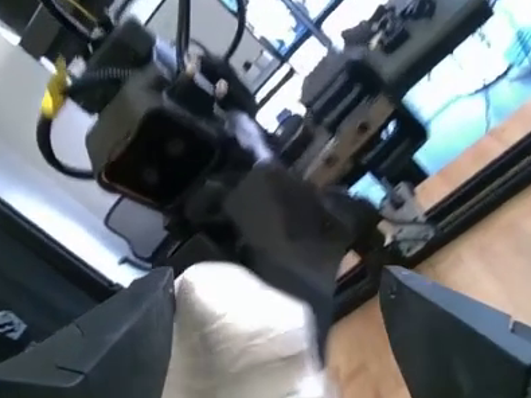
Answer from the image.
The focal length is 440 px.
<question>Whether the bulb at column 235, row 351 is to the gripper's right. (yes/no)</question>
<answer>No</answer>
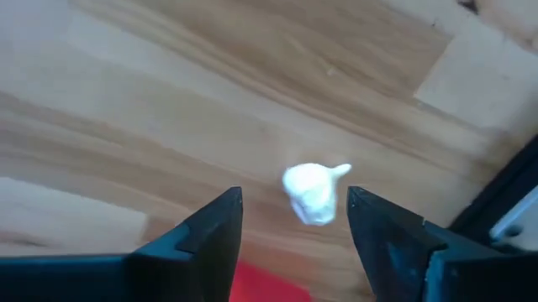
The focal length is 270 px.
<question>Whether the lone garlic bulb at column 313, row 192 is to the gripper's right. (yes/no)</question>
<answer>Yes</answer>
